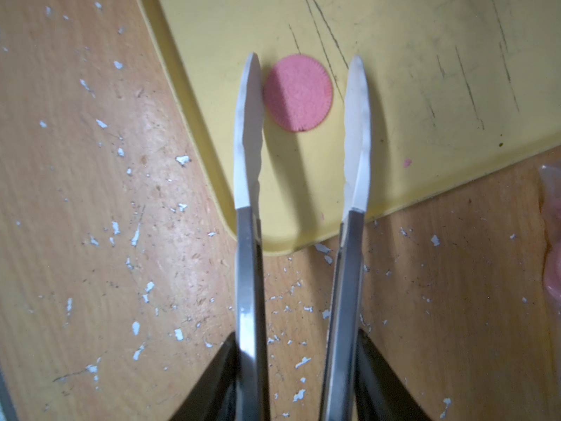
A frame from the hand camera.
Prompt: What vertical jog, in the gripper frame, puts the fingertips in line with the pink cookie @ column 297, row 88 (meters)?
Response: 0.08 m up

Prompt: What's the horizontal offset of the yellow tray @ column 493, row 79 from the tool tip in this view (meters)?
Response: 0.13 m right

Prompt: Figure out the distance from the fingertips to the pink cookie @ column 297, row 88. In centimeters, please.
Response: roughly 13 cm

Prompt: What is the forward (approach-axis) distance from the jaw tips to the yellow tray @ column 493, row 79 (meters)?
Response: roughly 0.11 m

